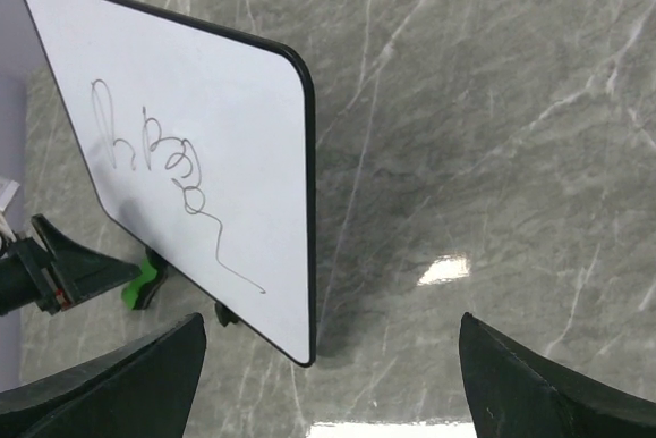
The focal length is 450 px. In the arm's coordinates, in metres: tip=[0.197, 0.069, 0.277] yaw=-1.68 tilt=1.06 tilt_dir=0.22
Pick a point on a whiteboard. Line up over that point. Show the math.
Whiteboard: pixel (192, 112)
Spot straight below the gripper: (502, 318)
Error right in the picture: about -0.202 m
Error up in the picture: about 0.165 m
Picture right, in the arm's axes = (cos(yaw), sin(yaw)) = (cos(-1.68), sin(-1.68)) = (-0.109, -0.994)
Picture up, in the arm's axes = (-sin(yaw), cos(yaw)) = (0.994, -0.109)
Move = error right * picture right + error up * picture up = -0.202 * (-0.109, -0.994) + 0.165 * (0.994, -0.109) = (0.186, 0.183) m
New position = tip + move = (0.197, 0.069) + (0.186, 0.183) = (0.383, 0.252) m
Length of the move = sqrt(0.186^2 + 0.183^2) = 0.261 m
Lined up to begin with (within 0.02 m)? 0.261 >= 0.02, so no
